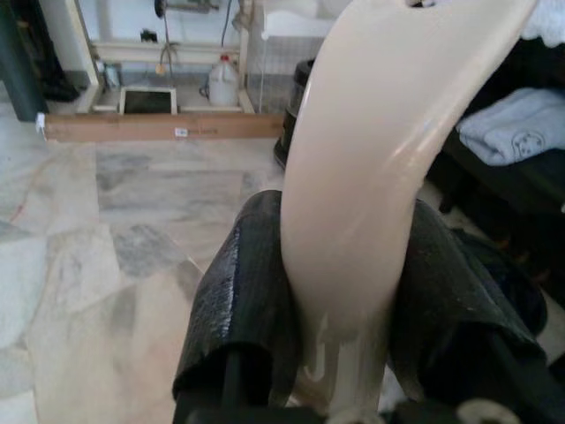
depth reading for the surface at [91, 326]:
0.822 metres.
lens-to-surface at [35, 215] distance:
1.061 metres.
est. distance the surface at [91, 326] to the surface at [35, 215]:
0.457 metres.
depth to the surface at [33, 253]:
0.953 metres.
